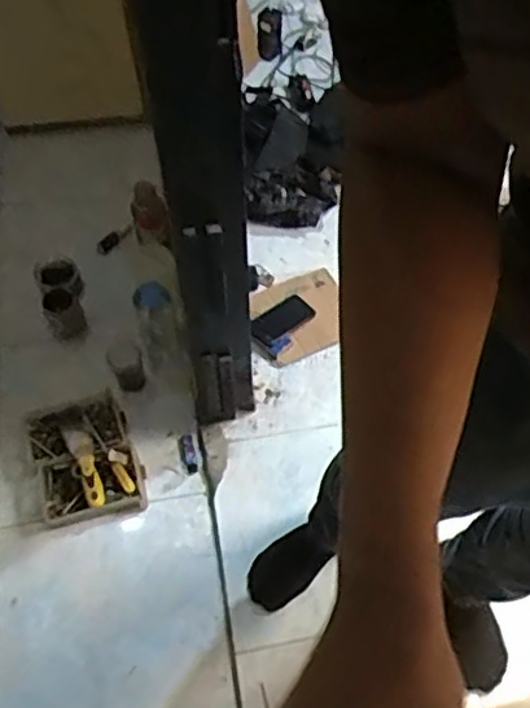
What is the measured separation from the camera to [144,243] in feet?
5.14

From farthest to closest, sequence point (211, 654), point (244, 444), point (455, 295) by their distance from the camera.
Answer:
point (244, 444), point (211, 654), point (455, 295)

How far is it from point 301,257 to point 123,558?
2.486 ft

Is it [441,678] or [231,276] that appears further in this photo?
[231,276]

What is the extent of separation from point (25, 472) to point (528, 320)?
1.10 m

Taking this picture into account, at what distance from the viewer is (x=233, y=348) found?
4.179 ft

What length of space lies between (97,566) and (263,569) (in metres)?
0.29

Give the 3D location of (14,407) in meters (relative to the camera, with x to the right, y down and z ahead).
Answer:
(-0.489, 0.107, 1.518)

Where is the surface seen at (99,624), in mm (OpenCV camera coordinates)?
(-282, 465, 1297)

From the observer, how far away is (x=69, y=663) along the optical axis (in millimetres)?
1271

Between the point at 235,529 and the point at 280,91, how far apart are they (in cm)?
118.4

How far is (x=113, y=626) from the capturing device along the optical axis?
4.247 feet

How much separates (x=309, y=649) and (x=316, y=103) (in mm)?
1347

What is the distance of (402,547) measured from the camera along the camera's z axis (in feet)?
1.03

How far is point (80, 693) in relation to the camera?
1241 mm

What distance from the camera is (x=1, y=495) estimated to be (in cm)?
139.3

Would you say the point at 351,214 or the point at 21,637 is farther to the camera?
the point at 21,637

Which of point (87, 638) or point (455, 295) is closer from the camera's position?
point (455, 295)

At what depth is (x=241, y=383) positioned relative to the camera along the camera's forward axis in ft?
4.49

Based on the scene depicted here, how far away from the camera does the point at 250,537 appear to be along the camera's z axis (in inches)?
53.51

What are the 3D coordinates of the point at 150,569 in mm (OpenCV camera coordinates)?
(-202, 388, 1346)

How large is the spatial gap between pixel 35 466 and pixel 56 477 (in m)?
0.04

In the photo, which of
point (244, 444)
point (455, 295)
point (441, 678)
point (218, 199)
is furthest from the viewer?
point (244, 444)
